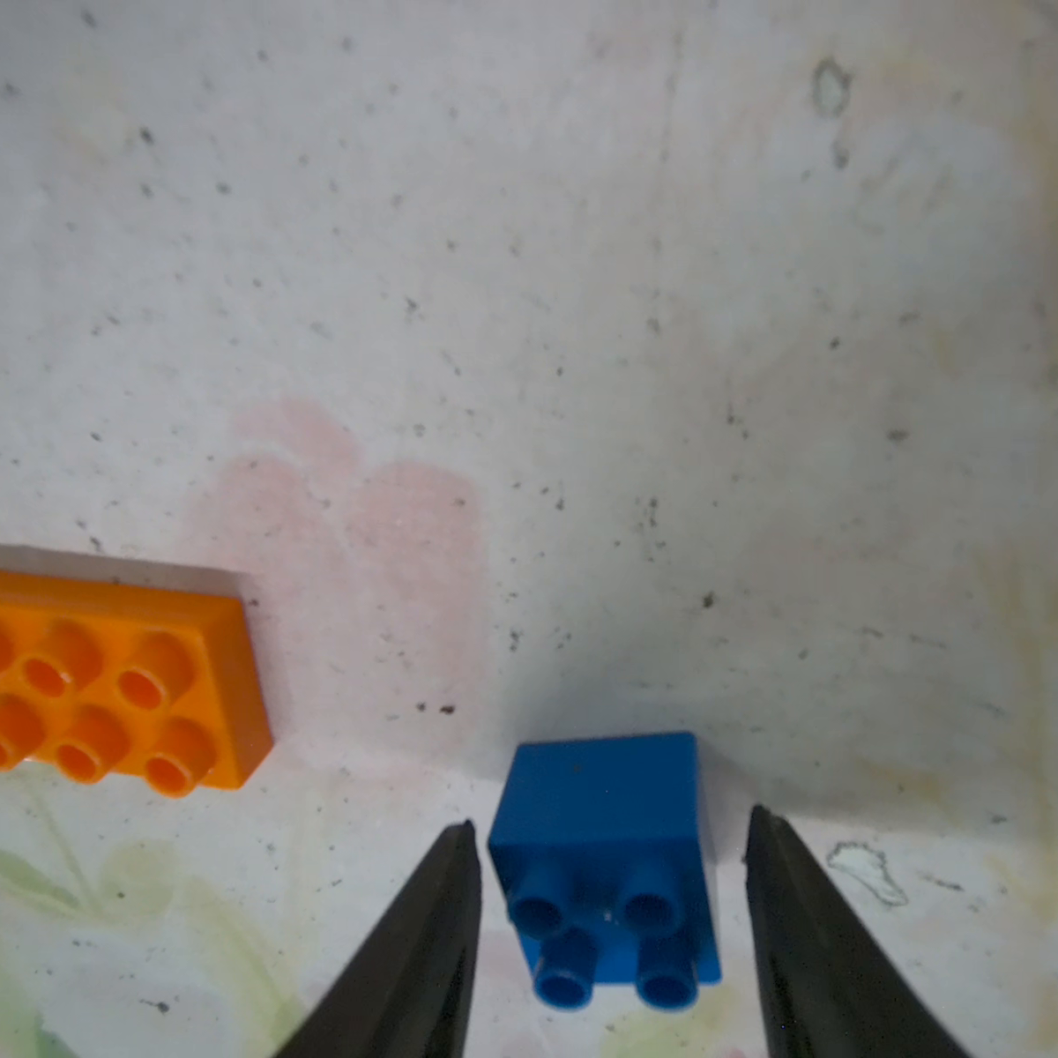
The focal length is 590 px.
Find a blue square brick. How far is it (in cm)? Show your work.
Position in the image: (604, 861)
Edge pixels: (503, 887), (703, 866)
Size in pixels = sqrt((703 - 503)^2 + (887 - 866)^2) = 201 px
Real size ≈ 2.9 cm
Distance from the camera = focal length * real size / size in pixels = 590 * 2.9 / 201 = 8.5 cm
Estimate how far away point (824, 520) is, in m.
0.084
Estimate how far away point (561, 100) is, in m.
0.068
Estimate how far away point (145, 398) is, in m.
0.088
